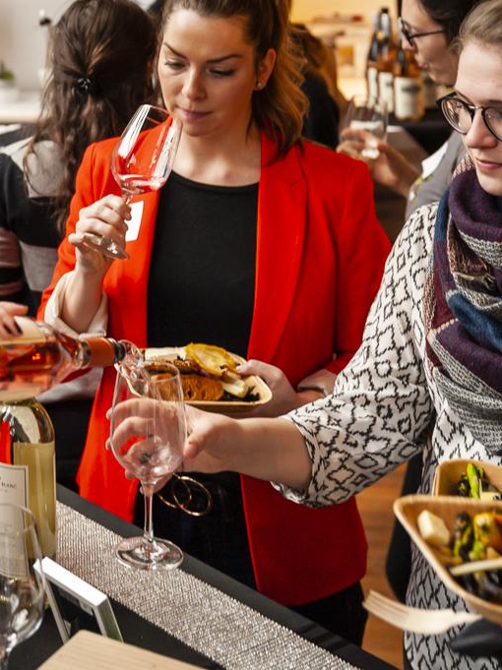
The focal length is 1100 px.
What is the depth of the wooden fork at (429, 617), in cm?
105.9
